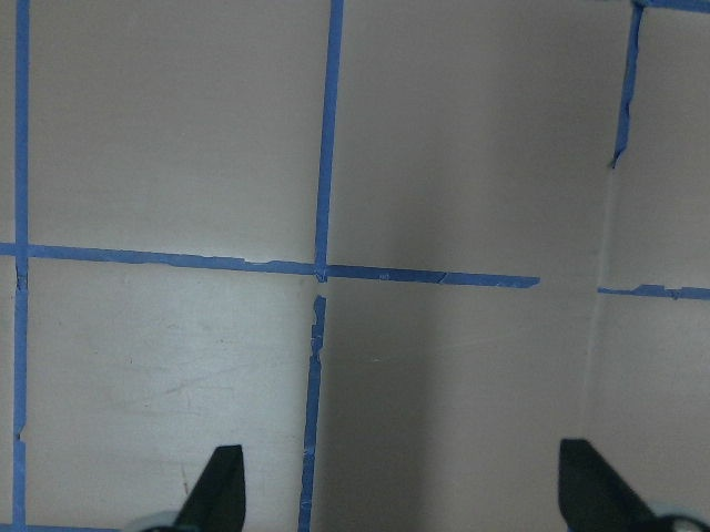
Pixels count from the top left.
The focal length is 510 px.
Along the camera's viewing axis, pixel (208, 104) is forty-one centimetres out.
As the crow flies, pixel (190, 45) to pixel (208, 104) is five centimetres.
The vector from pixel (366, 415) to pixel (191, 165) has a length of twenty-five centimetres.
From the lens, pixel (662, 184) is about forty-four centimetres away.
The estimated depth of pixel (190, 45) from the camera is forty centimetres.
